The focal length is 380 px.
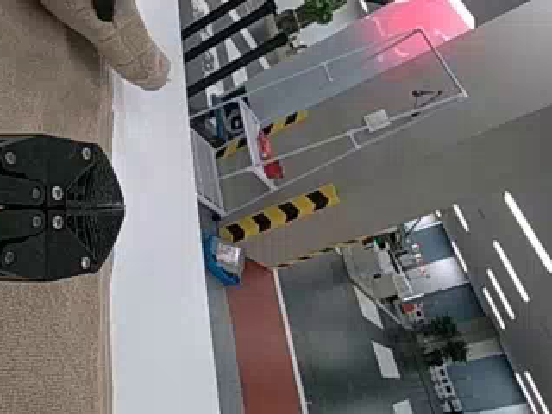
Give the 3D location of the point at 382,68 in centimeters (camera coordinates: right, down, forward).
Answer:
(66.5, -87.9, 241.1)

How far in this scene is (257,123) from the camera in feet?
7.936

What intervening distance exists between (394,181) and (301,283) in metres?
1.920

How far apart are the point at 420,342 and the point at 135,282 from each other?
49.319 ft

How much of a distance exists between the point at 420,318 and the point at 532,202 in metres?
9.953

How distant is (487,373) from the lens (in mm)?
13186

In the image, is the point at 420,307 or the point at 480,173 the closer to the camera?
the point at 480,173

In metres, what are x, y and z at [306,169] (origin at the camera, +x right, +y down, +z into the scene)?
(0.180, -0.229, 2.330)

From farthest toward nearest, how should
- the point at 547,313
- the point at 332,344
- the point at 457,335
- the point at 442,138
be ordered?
the point at 457,335 > the point at 547,313 > the point at 332,344 > the point at 442,138

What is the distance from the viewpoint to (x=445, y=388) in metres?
13.226

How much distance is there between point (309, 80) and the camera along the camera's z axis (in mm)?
2617

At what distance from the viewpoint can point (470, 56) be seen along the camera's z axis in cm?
216.4

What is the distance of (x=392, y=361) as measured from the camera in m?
7.540

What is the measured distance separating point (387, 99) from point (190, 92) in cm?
122.0

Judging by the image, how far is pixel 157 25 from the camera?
66.3 cm

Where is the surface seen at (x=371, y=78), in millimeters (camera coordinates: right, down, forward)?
(599, -813, 2407)

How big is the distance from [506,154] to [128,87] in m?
2.302

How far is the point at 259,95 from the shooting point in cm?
275.4

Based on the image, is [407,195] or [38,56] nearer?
[38,56]

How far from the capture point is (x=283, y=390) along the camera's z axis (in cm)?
250.3

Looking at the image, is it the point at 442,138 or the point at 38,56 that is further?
the point at 442,138

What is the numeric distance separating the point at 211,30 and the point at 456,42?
8.821 feet

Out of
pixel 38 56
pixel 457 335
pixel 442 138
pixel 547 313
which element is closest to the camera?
pixel 38 56
